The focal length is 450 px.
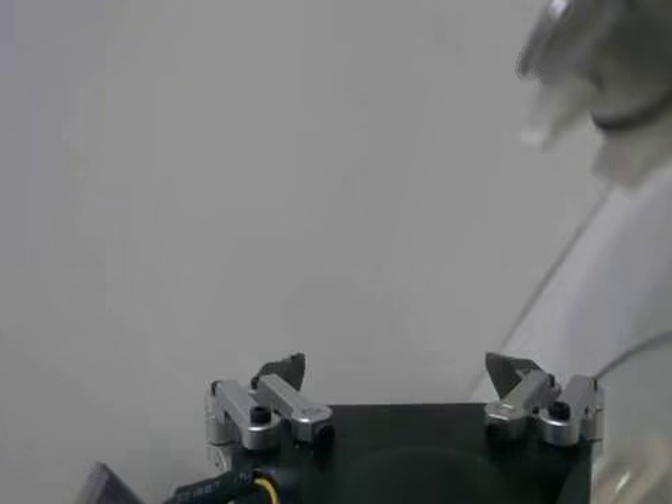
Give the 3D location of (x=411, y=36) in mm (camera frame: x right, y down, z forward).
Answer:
(103, -291, 602)

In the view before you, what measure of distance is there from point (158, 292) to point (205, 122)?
0.905ft

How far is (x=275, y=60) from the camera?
637 mm

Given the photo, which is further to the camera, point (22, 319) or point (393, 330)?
point (22, 319)

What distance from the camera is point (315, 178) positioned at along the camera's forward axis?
663mm

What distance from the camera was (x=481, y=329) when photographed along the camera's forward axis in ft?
2.171

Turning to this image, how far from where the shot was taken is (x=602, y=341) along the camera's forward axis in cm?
42.7

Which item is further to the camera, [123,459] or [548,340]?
[123,459]

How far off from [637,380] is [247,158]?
1.813 ft

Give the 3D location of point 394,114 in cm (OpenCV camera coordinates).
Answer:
(8.4, -19.3, 62.7)

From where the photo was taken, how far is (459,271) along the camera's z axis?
0.653 m

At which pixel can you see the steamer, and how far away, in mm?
[642, 69], 218 mm

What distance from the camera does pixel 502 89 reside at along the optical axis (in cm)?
59.8

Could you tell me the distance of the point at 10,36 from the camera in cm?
67.9

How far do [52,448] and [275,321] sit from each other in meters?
0.476

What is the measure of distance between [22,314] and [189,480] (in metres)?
0.391

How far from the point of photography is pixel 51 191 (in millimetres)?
721

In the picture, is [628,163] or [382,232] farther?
[382,232]
